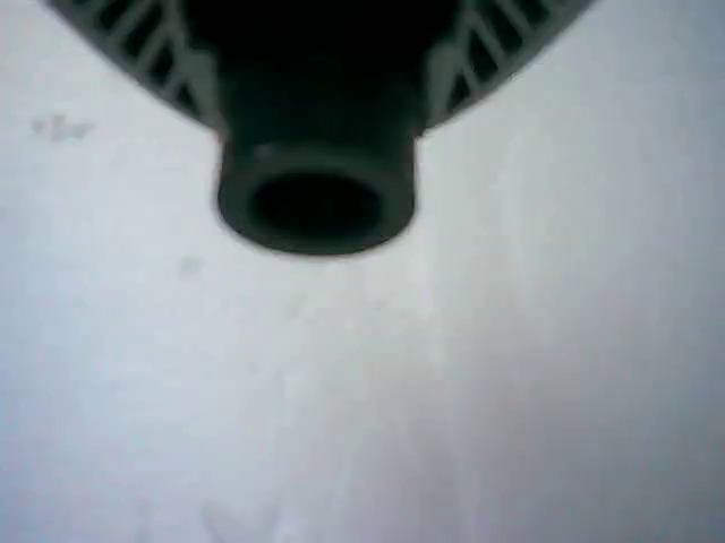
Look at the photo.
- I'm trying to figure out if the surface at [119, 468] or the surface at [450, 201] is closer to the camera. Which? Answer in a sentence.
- Between the surface at [119, 468] and the surface at [450, 201], the one more in the foreground is the surface at [450, 201].
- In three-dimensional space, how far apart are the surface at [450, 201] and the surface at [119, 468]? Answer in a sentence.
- Taking depth into account, the surface at [450, 201] and the surface at [119, 468] are 188mm apart.
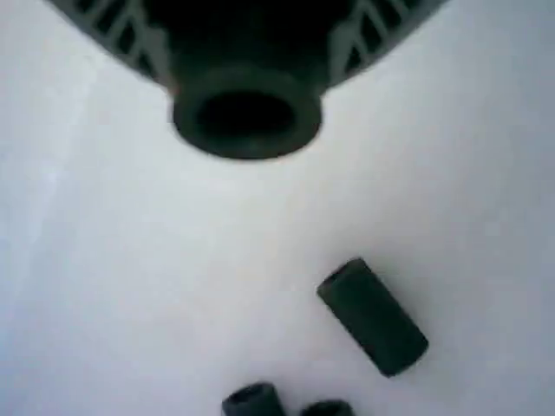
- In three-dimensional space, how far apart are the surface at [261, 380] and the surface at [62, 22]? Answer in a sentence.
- Taking depth into account, the surface at [261, 380] and the surface at [62, 22] are 304mm apart.
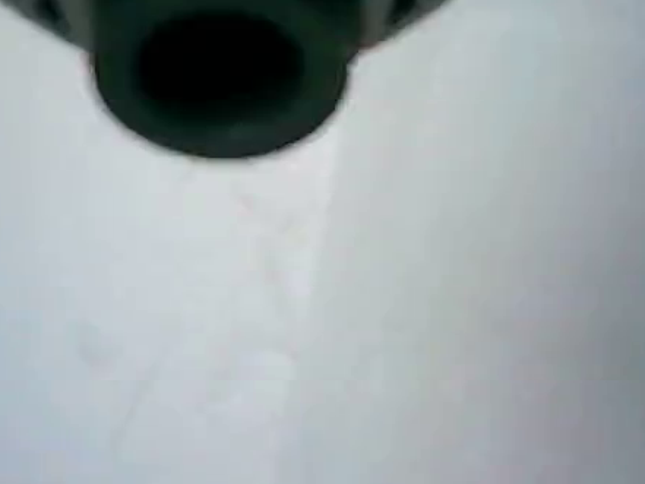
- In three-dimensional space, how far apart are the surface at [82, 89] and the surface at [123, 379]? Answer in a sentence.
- Taking depth into account, the surface at [82, 89] and the surface at [123, 379] are 125mm apart.
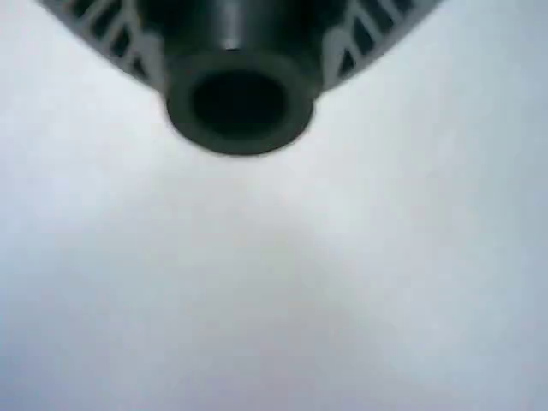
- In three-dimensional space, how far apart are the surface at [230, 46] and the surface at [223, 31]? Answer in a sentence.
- Taking depth into account, the surface at [230, 46] and the surface at [223, 31] are 5mm apart.
